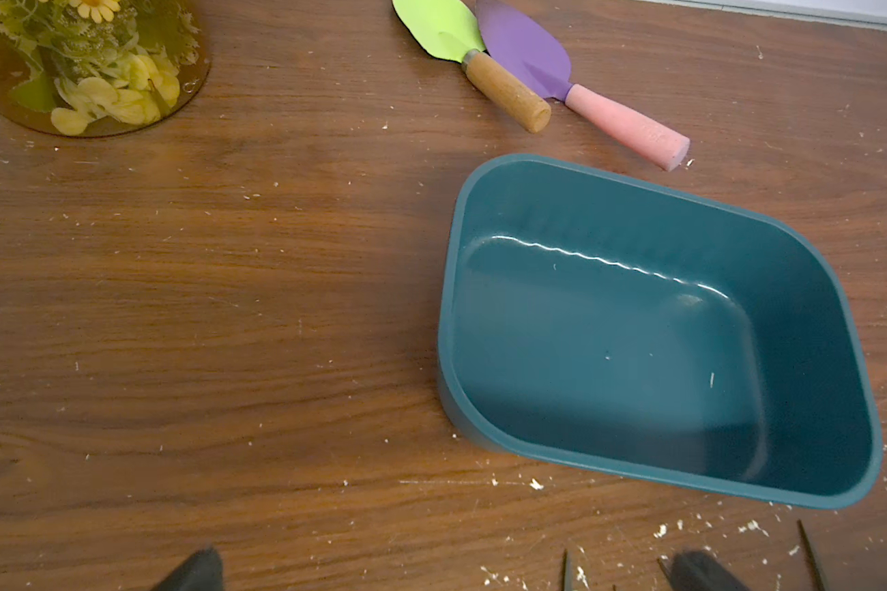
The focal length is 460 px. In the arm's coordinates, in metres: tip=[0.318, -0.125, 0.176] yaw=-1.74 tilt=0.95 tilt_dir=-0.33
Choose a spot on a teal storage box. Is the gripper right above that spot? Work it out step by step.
Teal storage box: at (647, 340)
Where the gripper would land: (371, 554)
Error right in the picture ≈ 0.177 m
Error up in the picture ≈ 0.120 m
Picture right, in the arm's axes = (cos(yaw), sin(yaw)) = (cos(-1.74), sin(-1.74)) = (-0.168, -0.986)
Picture up, in the arm's axes = (-sin(yaw), cos(yaw)) = (0.986, -0.168)
Move = error right × picture right + error up × picture up = 0.177 × (-0.168, -0.986) + 0.120 × (0.986, -0.168) = (0.089, -0.195) m
Goal = tip + move = (0.318, -0.125) + (0.089, -0.195) = (0.407, -0.320) m
Length of the move = √(0.089² + (-0.195)²) = 0.214 m
Lined up (within 0.02 m)? 0.214 ≥ 0.02, so no
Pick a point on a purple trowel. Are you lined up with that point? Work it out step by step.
Purple trowel: at (525, 47)
Where the gripper would land: (371, 554)
Error right in the picture ≈ 0.108 m
Error up in the picture ≈ 0.367 m
Picture right, in the arm's axes = (cos(yaw), sin(yaw)) = (cos(-1.74), sin(-1.74)) = (-0.168, -0.986)
Picture up, in the arm's axes = (-sin(yaw), cos(yaw)) = (0.986, -0.168)
Move = error right × picture right + error up × picture up = 0.108 × (-0.168, -0.986) + 0.367 × (0.986, -0.168) = (0.344, -0.168) m
Goal = tip + move = (0.318, -0.125) + (0.344, -0.168) = (0.662, -0.293) m
Length of the move = √(0.344² + (-0.168)²) = 0.383 m
Lined up (within 0.02 m)? 0.383 ≥ 0.02, so no
